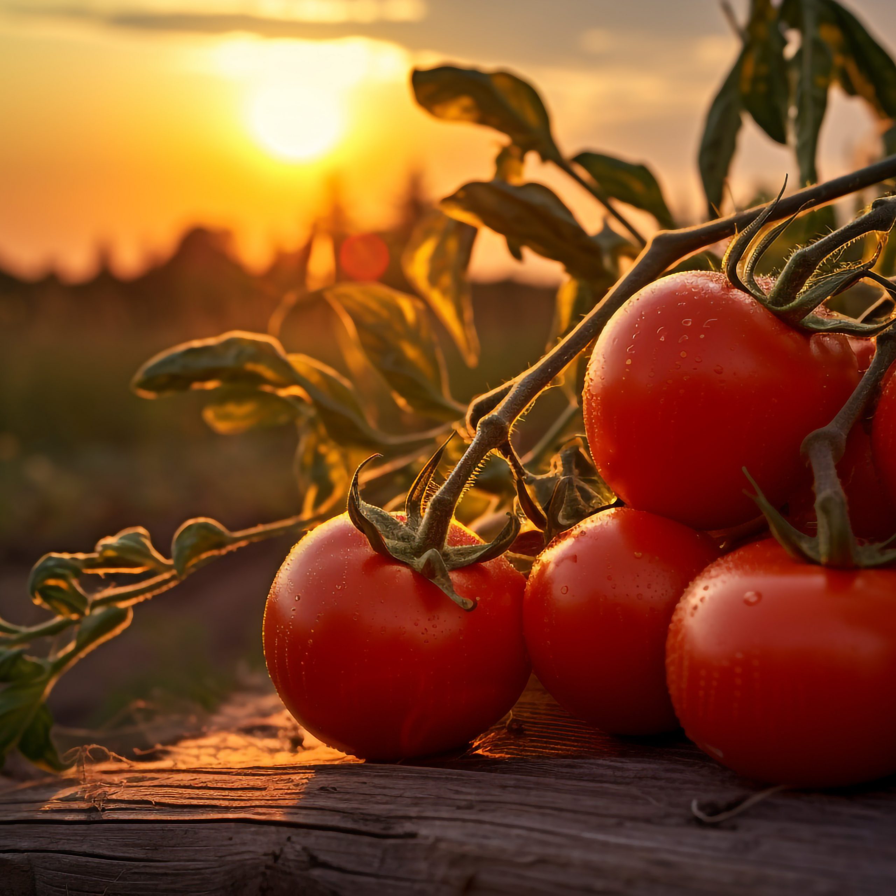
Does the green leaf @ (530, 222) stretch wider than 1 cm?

yes

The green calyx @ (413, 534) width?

4 cm

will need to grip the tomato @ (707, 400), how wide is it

6 cm

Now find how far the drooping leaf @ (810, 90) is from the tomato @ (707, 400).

26 cm

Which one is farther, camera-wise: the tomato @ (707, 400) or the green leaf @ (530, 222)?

the green leaf

